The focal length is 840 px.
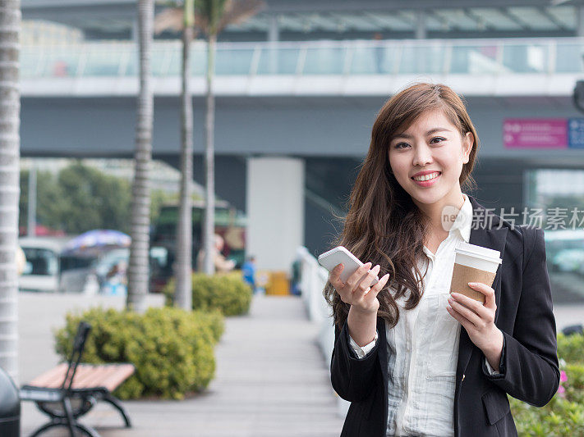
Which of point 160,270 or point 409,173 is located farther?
point 160,270

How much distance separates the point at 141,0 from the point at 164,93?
15146 millimetres

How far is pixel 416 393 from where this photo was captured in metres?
2.13

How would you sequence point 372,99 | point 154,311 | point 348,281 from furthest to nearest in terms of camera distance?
point 372,99, point 154,311, point 348,281

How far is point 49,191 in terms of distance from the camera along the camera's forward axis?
62969mm

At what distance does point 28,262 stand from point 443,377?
3159 centimetres

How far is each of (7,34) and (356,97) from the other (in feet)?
61.3

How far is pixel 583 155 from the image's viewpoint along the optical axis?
85.6 ft

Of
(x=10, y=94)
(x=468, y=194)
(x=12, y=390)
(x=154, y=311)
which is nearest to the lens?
(x=468, y=194)

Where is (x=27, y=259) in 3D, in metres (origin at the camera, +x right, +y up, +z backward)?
(-10.10, -1.57, -32.02)

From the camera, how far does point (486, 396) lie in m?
2.10

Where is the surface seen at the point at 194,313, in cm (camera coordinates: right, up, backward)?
(-132, -128, -1129)

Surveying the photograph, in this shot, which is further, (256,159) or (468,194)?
(256,159)

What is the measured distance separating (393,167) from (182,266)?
1095cm

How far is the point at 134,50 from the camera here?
1005 inches

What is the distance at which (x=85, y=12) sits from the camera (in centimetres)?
3741

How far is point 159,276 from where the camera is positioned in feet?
100

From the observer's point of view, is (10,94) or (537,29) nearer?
(10,94)

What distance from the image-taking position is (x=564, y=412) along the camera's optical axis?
15.0 feet

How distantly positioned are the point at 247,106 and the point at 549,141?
9475mm

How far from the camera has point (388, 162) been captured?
236 centimetres

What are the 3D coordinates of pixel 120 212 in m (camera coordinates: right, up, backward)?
(-13.31, 0.45, -64.98)

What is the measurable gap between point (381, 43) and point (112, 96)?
341 inches
